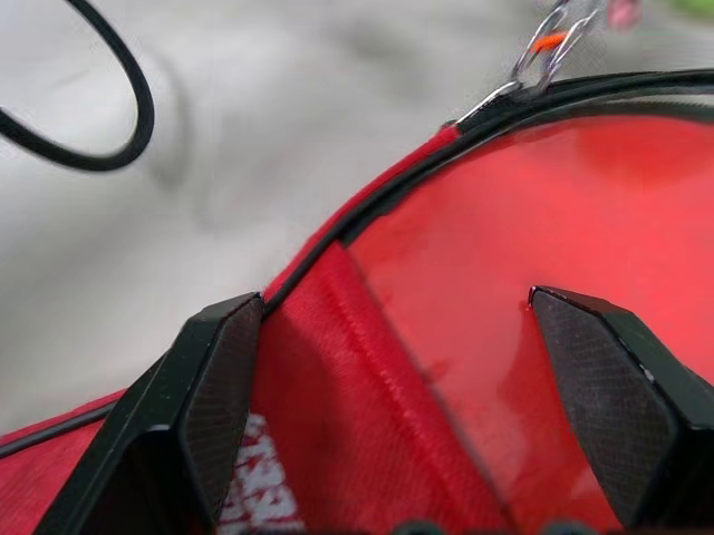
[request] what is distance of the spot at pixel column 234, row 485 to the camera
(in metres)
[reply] I'd say 0.083 metres.
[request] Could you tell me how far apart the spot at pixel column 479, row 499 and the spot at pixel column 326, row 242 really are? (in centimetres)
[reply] 6.4 centimetres or so.
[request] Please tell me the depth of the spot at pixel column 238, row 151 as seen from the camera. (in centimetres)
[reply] That's 14.5 centimetres.
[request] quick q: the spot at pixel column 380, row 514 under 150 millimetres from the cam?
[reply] yes
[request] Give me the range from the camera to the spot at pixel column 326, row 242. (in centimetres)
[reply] I'd estimate 10.8 centimetres.
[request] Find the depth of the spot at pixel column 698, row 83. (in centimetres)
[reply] It's about 12.8 centimetres away.
